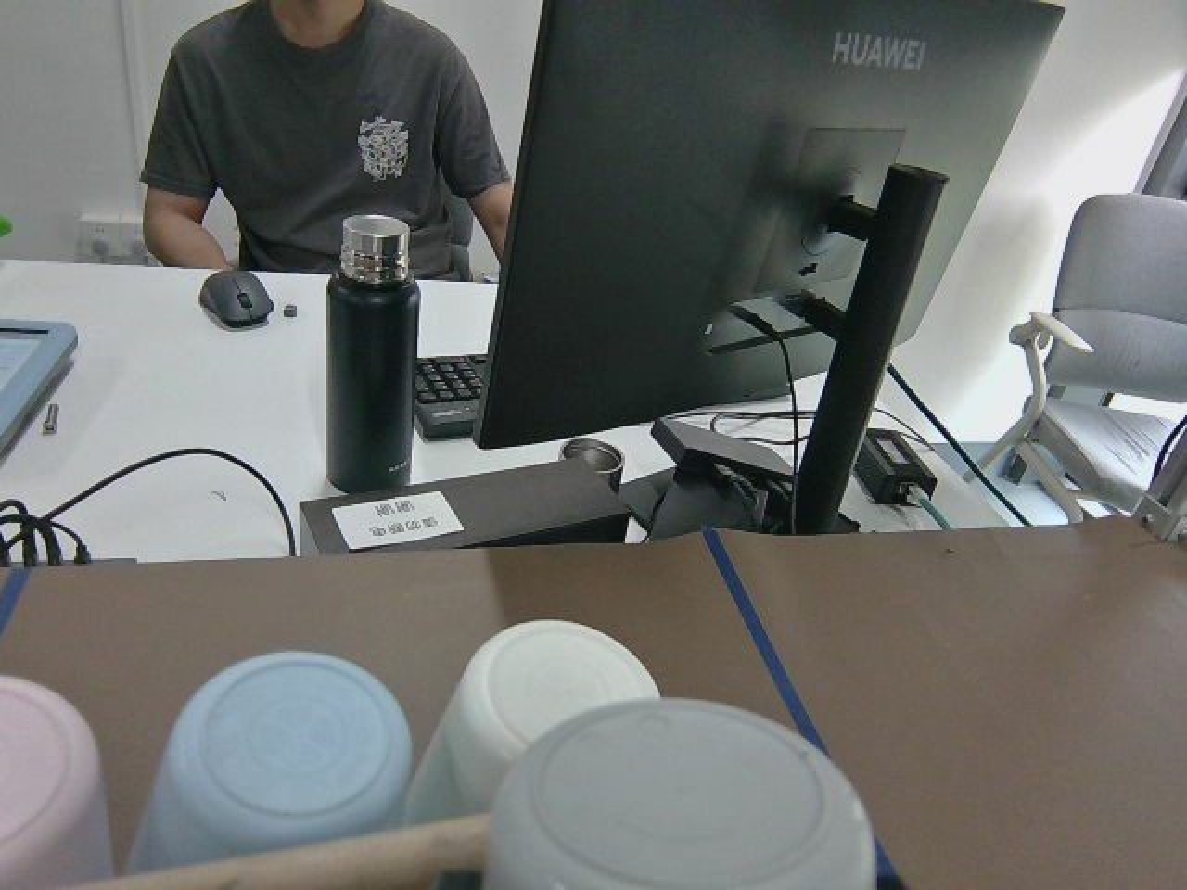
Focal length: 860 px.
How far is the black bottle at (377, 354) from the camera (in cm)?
64.7
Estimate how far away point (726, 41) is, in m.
0.49
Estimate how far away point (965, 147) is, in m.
0.71
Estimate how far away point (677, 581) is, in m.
0.53
